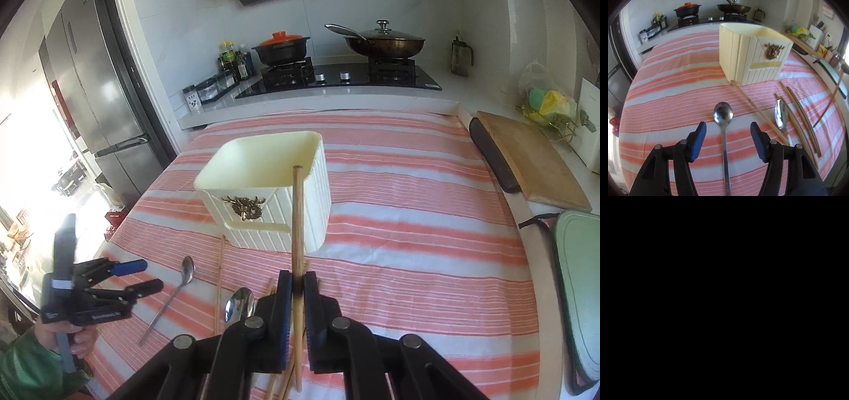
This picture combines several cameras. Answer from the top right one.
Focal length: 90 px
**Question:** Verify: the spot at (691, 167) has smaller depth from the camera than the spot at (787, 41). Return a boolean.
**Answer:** true

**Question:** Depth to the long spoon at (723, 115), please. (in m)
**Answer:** 0.163

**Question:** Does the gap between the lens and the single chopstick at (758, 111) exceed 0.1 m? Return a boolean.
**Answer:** true

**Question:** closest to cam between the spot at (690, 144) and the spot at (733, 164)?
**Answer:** spot at (690, 144)

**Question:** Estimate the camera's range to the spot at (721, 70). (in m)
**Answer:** 0.248

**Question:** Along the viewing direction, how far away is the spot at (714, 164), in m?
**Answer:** 0.125

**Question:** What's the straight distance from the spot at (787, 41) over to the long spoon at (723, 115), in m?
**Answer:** 0.203

